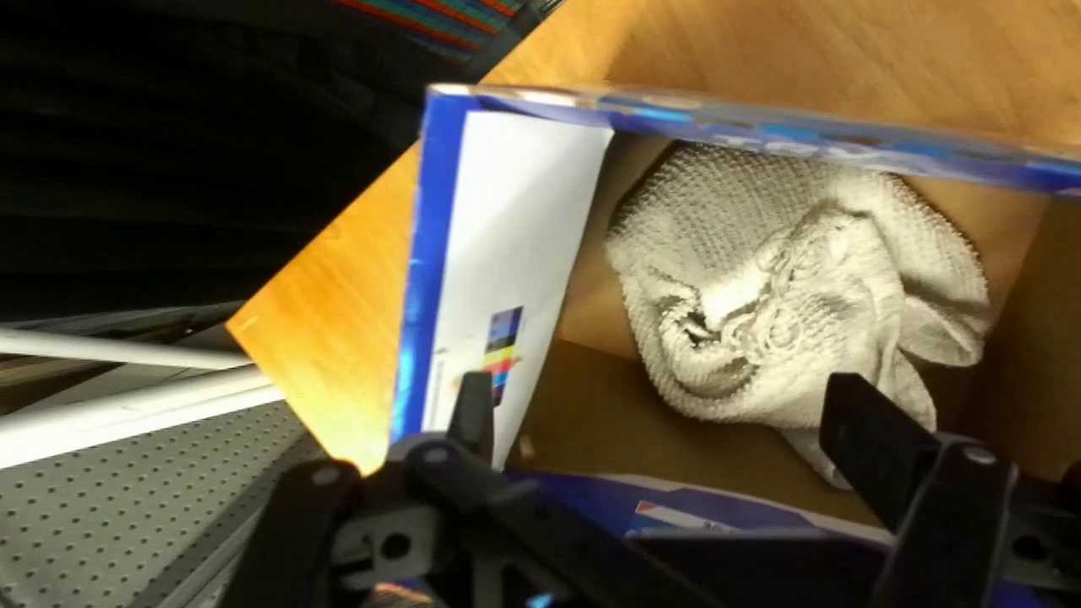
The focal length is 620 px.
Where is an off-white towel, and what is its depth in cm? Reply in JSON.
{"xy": [801, 277], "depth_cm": 33.9}
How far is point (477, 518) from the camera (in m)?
0.092
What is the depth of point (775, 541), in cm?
9.5
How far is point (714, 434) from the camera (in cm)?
35.6
